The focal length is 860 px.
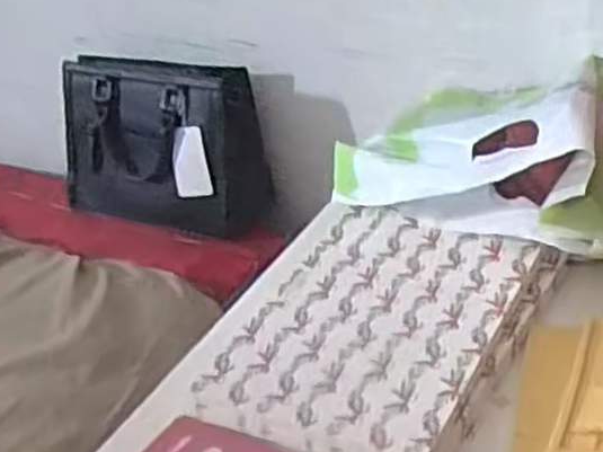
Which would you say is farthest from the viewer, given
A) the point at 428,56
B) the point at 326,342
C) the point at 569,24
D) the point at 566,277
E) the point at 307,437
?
the point at 428,56

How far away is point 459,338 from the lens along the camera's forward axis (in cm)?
58.8

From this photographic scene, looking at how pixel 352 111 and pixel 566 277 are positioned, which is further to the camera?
pixel 352 111

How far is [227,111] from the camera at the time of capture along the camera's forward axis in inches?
40.82

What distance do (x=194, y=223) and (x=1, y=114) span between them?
48.3cm

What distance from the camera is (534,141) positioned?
2.062 ft

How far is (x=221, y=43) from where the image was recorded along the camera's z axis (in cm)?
105.2

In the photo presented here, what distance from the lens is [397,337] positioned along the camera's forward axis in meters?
0.600

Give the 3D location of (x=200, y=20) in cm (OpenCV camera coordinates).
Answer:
(-12.3, -24.9, 106.2)

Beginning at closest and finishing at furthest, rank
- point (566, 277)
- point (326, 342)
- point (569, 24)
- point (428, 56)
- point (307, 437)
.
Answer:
point (307, 437) < point (326, 342) < point (566, 277) < point (569, 24) < point (428, 56)

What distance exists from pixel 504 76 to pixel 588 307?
0.339 metres

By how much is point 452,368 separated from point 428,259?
0.410 ft

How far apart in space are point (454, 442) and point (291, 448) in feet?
0.345

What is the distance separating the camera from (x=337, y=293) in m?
0.652

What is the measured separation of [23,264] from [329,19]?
44.7cm

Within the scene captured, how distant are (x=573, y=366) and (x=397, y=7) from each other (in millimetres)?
495

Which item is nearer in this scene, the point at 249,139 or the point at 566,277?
the point at 566,277

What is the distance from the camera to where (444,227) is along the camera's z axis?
0.703 m

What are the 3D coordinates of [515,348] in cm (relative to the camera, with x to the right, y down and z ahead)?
(15.1, 8.7, 60.0)

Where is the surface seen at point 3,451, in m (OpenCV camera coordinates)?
(-0.260, 0.198, 0.761)

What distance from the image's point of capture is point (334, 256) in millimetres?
692

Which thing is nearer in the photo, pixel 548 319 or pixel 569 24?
pixel 548 319

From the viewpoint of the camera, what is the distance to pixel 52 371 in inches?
32.18
